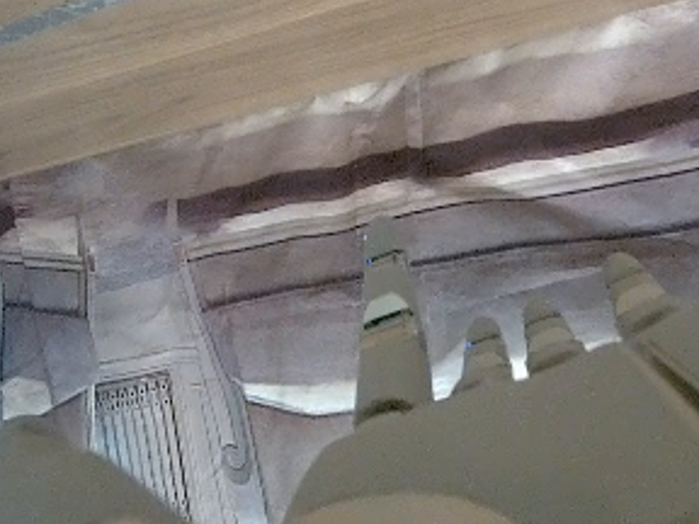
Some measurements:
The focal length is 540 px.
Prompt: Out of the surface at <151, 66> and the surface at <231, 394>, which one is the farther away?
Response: The surface at <231, 394>.

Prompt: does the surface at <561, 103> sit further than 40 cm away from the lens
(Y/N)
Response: Y.

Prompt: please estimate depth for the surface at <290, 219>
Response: ~57.4 cm.

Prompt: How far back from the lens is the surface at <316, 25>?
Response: ~43.7 cm.

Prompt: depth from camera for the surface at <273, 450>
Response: ~57.8 cm.

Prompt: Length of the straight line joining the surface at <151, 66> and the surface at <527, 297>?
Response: ~36.9 cm.

